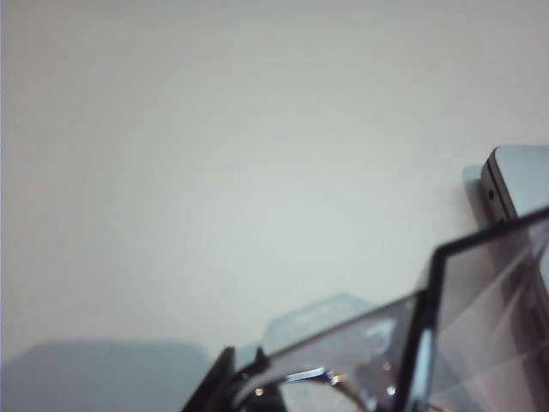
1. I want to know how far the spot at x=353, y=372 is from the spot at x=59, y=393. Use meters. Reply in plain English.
distance from the spot at x=353, y=372 to the spot at x=59, y=393 is roughly 0.111 metres
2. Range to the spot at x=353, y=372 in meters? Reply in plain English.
Judging by eye, the spot at x=353, y=372 is 0.151 metres from the camera.
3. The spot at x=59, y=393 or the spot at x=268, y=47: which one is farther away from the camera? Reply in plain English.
Of the spot at x=59, y=393 and the spot at x=268, y=47, the more remote from the camera is the spot at x=268, y=47.
